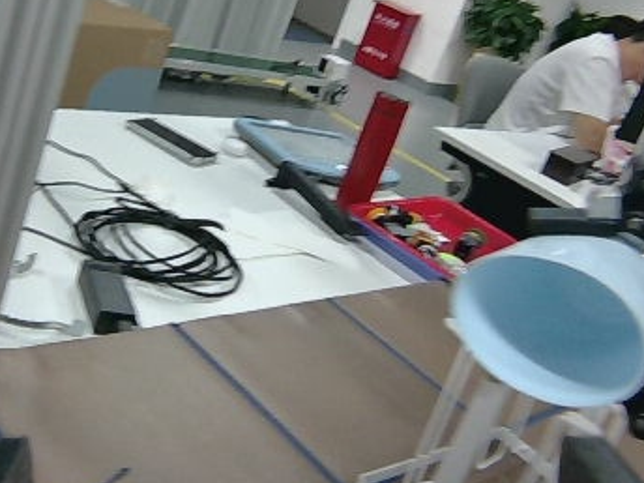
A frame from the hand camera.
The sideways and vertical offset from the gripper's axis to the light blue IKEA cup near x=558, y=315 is 14.3 centimeters to the right and 5.7 centimeters down.
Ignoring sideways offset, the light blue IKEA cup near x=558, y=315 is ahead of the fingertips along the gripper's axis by 26.2 centimeters.
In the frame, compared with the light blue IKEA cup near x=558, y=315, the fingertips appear lower.
